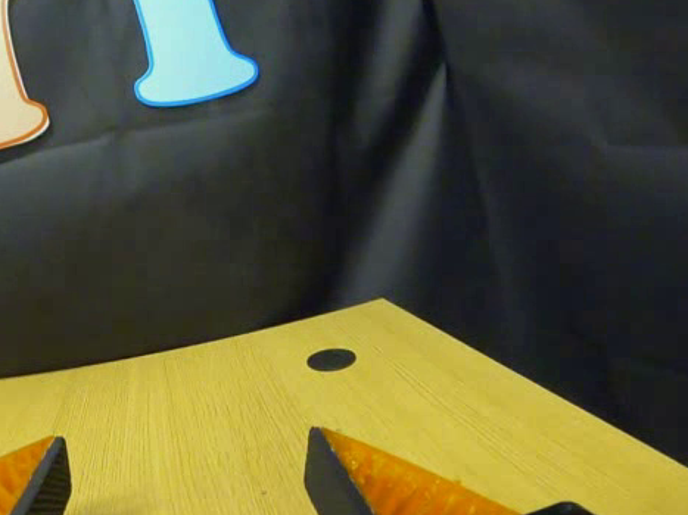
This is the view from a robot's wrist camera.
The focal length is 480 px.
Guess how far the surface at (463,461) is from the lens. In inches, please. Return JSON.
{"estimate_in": 12.0}
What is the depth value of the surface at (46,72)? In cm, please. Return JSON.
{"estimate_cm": 48.2}
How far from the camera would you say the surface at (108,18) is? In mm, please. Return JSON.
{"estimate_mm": 504}
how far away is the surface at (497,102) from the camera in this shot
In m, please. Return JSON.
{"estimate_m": 0.645}
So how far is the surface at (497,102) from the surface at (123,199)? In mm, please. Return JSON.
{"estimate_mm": 552}
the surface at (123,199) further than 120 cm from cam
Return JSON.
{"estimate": false}
